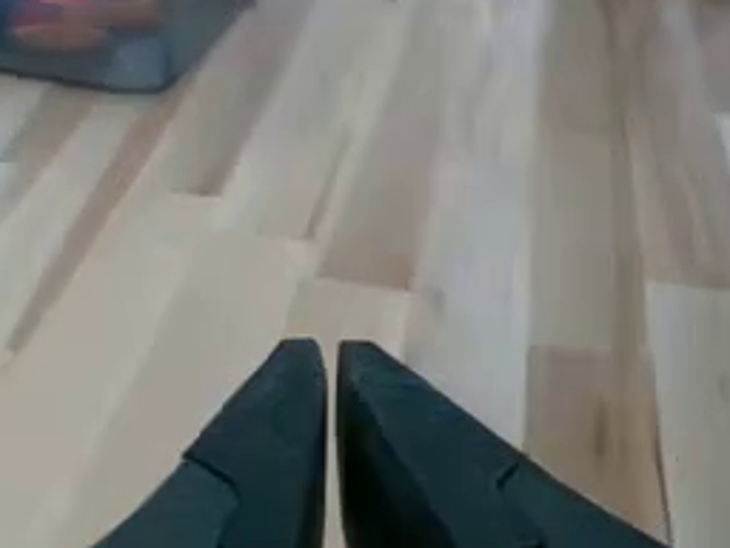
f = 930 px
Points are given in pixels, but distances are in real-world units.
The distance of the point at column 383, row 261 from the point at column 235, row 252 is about 0.061 metres.
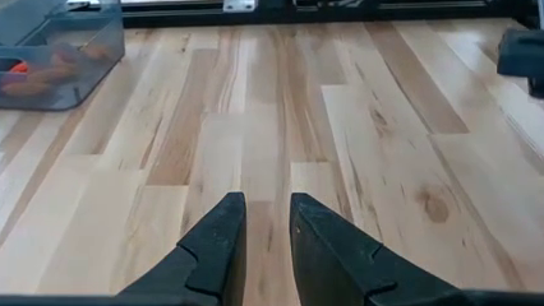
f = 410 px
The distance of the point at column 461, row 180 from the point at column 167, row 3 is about 0.549 metres.
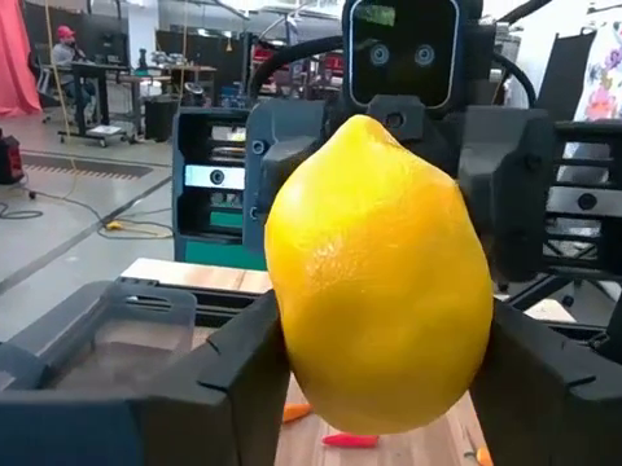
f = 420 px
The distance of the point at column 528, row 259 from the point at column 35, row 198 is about 4.091 metres.
